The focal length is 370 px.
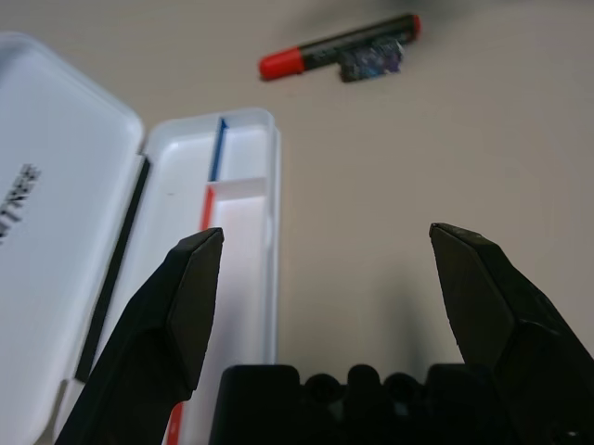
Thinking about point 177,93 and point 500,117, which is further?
point 177,93

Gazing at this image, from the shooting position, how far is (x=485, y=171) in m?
0.200

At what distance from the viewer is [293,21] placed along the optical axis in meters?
0.325

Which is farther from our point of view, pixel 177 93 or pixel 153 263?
pixel 177 93

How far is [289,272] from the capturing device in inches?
7.08

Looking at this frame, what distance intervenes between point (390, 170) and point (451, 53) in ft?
0.414

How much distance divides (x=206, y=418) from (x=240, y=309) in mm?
47

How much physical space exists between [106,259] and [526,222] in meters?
0.218

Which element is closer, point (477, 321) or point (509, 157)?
point (477, 321)

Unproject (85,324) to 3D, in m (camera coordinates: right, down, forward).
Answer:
(-0.105, 0.050, 0.181)

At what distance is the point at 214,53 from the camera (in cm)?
31.2

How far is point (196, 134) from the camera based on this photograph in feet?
0.822

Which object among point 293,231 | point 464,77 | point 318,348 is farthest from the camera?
point 464,77

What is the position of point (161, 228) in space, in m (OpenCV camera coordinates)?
(-0.077, 0.003, 0.208)

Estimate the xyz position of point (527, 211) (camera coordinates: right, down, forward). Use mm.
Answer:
(115, -6, 182)

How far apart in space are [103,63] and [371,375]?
0.366 meters

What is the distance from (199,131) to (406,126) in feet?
0.450

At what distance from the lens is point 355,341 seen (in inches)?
6.15

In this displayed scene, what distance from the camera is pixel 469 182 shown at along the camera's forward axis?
19.7 cm

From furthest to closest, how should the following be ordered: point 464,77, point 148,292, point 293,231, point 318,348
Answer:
1. point 464,77
2. point 293,231
3. point 318,348
4. point 148,292

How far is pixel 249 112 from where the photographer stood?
0.252 metres

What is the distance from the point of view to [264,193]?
211 mm

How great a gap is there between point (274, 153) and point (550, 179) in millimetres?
153
